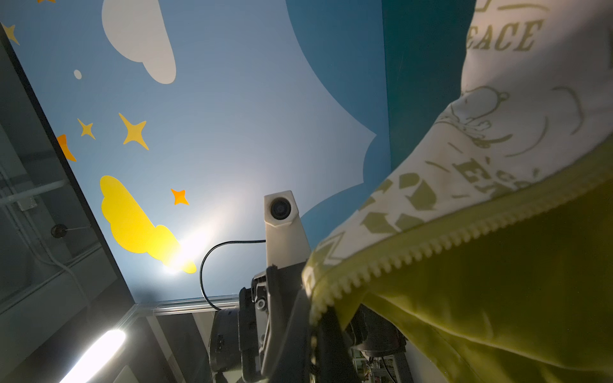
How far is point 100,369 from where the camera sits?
618 millimetres

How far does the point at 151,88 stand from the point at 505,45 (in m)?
0.721

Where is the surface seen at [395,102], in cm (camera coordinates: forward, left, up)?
(43.7, -17.8, 14.0)

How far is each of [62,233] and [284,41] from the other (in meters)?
2.550

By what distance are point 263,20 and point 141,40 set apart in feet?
1.050

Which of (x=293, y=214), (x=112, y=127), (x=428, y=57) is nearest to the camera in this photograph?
(x=293, y=214)

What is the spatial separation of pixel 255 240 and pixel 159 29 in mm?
594

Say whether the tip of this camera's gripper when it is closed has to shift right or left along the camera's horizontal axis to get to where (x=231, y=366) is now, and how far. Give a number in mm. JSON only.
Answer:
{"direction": "left", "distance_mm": 77}

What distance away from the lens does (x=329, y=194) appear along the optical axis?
63.6cm

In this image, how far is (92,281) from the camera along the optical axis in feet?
6.469

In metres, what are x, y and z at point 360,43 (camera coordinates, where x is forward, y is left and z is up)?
(0.514, -0.125, 0.297)

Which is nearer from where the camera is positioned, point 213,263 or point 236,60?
point 236,60

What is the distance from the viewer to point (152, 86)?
1.893 feet

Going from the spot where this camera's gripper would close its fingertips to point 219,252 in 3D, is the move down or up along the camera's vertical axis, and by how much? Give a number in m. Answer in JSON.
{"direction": "down", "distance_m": 0.189}

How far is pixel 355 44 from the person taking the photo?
0.515 metres

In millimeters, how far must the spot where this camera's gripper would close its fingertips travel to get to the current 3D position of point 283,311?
74

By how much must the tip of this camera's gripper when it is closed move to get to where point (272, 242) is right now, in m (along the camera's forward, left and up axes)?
(0.106, 0.032, -0.007)

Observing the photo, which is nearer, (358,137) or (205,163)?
(358,137)

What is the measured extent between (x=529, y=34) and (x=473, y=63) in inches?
1.12

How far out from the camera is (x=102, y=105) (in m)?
0.602

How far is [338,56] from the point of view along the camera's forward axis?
52.6 cm

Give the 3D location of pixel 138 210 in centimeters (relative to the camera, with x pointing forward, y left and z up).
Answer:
(69.4, 54.9, -10.3)

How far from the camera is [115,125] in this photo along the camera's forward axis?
2.023ft

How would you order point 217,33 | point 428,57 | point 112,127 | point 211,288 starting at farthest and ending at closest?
point 211,288
point 112,127
point 217,33
point 428,57

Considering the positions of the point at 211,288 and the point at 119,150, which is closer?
the point at 119,150

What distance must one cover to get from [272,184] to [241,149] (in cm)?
12.9

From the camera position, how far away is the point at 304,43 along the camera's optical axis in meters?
0.523
